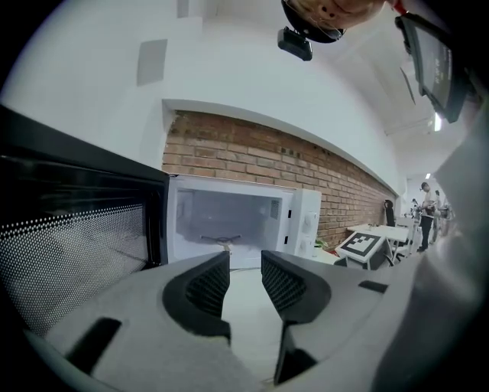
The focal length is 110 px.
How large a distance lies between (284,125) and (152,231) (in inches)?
30.43

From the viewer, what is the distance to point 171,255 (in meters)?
0.24

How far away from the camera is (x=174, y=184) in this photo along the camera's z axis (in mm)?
242

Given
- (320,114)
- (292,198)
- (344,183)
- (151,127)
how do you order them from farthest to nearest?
(344,183)
(320,114)
(151,127)
(292,198)

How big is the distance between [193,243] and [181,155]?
0.47m

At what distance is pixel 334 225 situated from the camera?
0.91 meters

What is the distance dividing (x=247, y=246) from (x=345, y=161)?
132.0 cm

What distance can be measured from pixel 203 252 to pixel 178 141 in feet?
1.92

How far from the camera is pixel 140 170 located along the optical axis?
4.93 inches

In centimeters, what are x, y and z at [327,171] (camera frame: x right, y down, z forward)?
(71.6, -21.4, 87.4)

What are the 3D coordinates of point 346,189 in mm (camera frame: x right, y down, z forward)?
(1049, -63, 973)

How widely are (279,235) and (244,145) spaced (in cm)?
55.5

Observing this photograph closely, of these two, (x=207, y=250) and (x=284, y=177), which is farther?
(x=284, y=177)

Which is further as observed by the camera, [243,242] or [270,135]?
[270,135]

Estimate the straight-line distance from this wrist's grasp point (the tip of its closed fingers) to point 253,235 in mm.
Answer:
410

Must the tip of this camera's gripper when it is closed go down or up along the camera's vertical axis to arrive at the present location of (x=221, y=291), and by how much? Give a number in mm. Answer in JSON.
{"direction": "down", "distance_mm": 36}

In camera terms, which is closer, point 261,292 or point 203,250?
point 261,292

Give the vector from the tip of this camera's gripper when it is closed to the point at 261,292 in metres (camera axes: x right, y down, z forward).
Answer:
(0.030, 0.173, 0.111)

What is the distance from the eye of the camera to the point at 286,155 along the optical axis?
749 millimetres

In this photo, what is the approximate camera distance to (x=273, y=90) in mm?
530

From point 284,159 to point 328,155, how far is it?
1.684ft

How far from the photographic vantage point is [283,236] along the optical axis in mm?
321

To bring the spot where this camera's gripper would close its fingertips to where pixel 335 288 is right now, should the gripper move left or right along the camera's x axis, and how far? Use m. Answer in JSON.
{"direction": "right", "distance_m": 0.039}

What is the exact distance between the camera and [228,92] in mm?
469

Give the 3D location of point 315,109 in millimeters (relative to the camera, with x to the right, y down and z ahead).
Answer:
(495, -608, 623)

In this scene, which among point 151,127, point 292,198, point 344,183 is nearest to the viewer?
point 292,198

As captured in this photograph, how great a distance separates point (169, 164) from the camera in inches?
21.62
